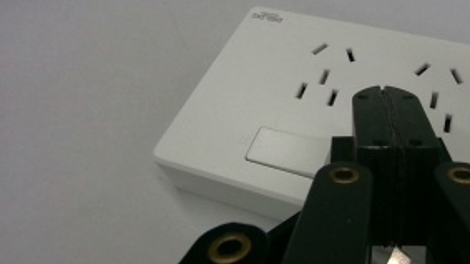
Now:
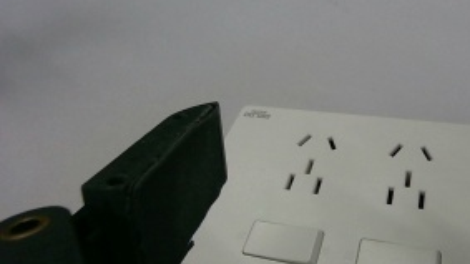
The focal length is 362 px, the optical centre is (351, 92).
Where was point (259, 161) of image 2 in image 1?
[268, 66]
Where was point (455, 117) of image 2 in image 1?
out of view
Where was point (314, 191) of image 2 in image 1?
[328, 103]
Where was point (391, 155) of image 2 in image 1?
[416, 73]
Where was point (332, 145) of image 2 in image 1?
[351, 57]
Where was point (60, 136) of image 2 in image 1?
[45, 24]
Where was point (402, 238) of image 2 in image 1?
hidden
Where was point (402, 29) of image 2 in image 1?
out of view
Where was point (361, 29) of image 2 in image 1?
out of view
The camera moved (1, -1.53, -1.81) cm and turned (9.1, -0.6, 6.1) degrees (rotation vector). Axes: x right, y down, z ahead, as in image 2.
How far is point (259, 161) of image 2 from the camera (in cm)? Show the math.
In image 1: (268, 66)
Lens distortion: small
With the camera's turn undone = (268, 66) rotated by (-9.1, 0.6, -6.1) degrees = (273, 132)
Parallax in y = 132 - 161 = -29 px
Pixels from centre = 132 - 92 = 40 px
Depth = (focal length * move down - pixels from centre * move ahead) / parallax = (362 * (-1.53) - 40 * (-1.81)) / (-29) = (-553.86 - (-72.4)) / (-29) = -481.46 / (-29) = 16.6 cm
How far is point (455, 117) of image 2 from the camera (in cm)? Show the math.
In image 1: out of view, so can't triangulate
Depth by eye ~ 20.5 cm
